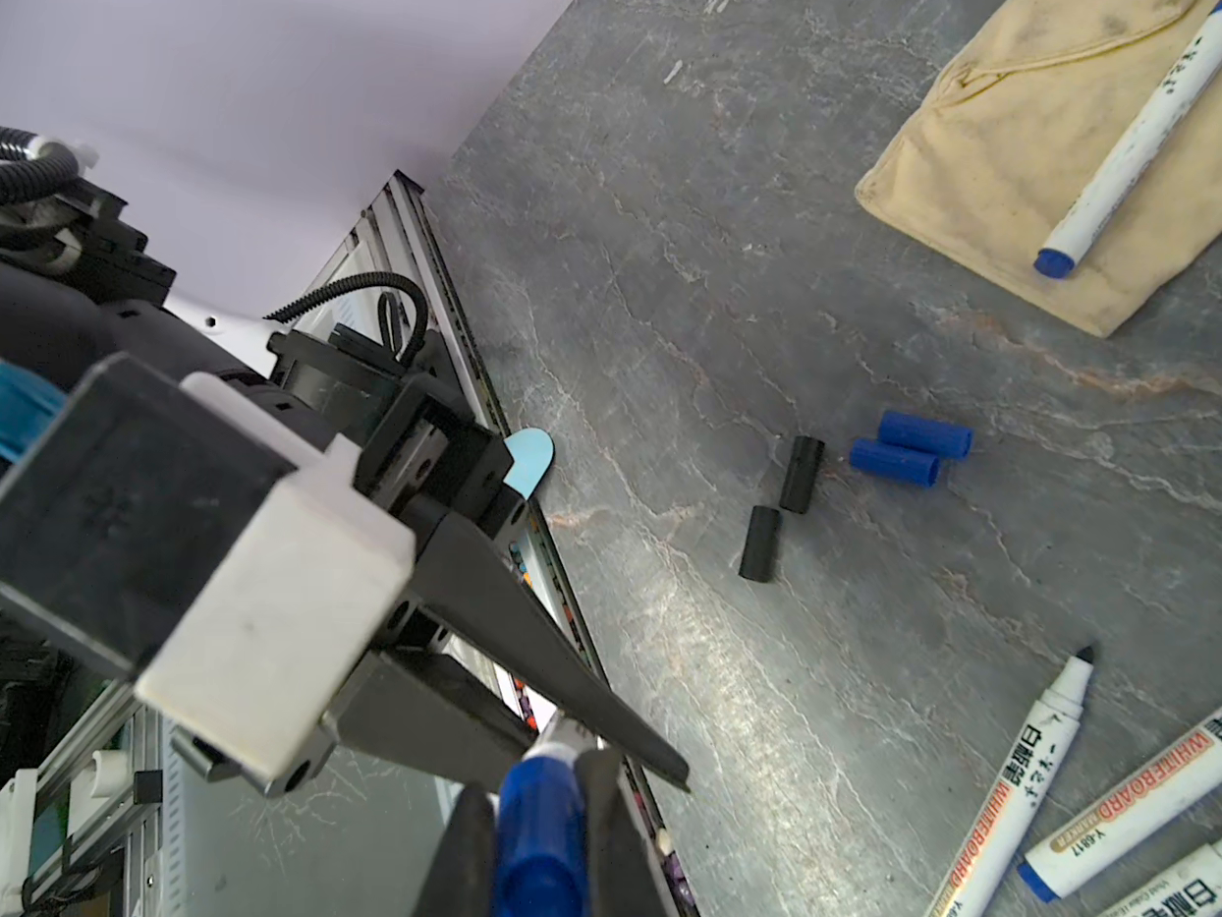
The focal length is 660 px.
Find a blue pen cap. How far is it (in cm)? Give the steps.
Location: (535, 889)
Opposite edges: (496, 869), (586, 866)
Size in the image = sqrt((586 - 496)**2 + (869 - 866)**2) = 90 px
Physical size ~ 1.0 cm
Depth = focal length * physical size / size in the image = 660 * 1.0 / 90 = 7.3 cm
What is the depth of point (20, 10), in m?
0.50
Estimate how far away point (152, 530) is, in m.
0.08
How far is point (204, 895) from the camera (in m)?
0.56
